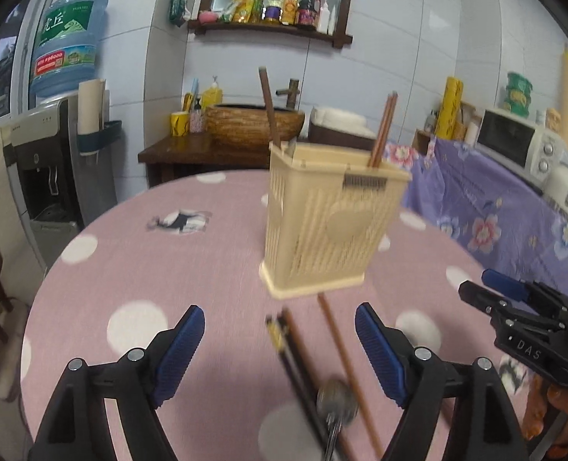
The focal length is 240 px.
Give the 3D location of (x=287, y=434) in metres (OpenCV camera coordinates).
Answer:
(0.003, 0.161, 0.136)

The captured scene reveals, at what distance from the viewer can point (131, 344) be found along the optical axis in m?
0.176

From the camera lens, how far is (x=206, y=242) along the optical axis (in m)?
0.330

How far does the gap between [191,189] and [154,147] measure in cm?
45.7

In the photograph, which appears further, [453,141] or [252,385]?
[453,141]

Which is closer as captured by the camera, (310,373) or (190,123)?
(310,373)

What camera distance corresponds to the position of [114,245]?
288mm

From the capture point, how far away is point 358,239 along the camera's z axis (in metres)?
0.251

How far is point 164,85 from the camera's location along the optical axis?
0.757 metres

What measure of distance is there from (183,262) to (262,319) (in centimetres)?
13.1

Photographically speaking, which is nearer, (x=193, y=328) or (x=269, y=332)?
(x=193, y=328)

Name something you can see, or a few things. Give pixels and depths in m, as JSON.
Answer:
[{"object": "single brown chopstick", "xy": [346, 366], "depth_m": 0.195}, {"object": "pink dotted tablecloth", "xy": [133, 263], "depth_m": 0.266}]

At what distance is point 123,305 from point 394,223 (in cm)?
50.6

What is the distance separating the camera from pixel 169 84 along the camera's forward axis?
0.800m

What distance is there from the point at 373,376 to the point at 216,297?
0.188 meters

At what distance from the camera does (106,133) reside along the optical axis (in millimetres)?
539

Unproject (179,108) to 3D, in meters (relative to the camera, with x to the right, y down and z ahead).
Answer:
(-0.506, -0.604, 0.965)

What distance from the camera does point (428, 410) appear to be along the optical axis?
4.2 cm
